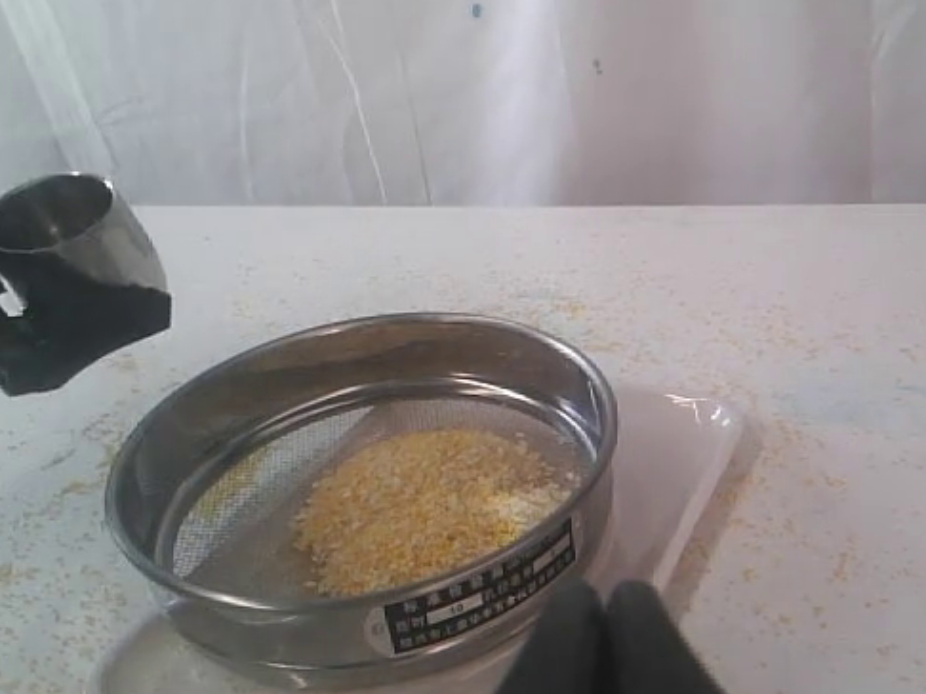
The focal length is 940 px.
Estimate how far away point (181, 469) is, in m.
0.42
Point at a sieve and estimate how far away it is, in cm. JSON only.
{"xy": [212, 477], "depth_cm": 43.4}
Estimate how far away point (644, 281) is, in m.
0.62
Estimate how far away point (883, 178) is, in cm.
75.6
